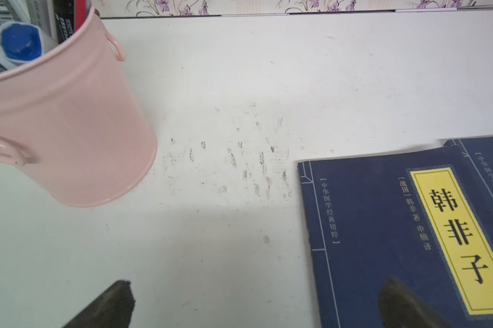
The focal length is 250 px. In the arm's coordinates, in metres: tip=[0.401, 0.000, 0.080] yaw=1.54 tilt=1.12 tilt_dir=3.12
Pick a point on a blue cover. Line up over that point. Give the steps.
Blue cover: pixel (372, 249)
Going straight down, the gripper lands at: (259, 315)
Error right in the image ≈ 0.075 m
Error up in the image ≈ 0.034 m
Image right, in the arm's axes = (cos(yaw), sin(yaw)) = (cos(1.54), sin(1.54)) = (0.031, 1.000)
Image up, in the arm's axes = (-sin(yaw), cos(yaw)) = (-1.000, 0.031)
Move = error right · image right + error up · image up = 0.075 · (0.031, 1.000) + 0.034 · (-1.000, 0.031) = (-0.032, 0.076) m
Goal = tip + move = (0.401, 0.000) + (-0.032, 0.076) = (0.369, 0.076) m
Distance to move = √((-0.032)² + 0.076²) = 0.082 m
Lined up before the move (within 0.02 m)? 0.082 ≥ 0.02, so no
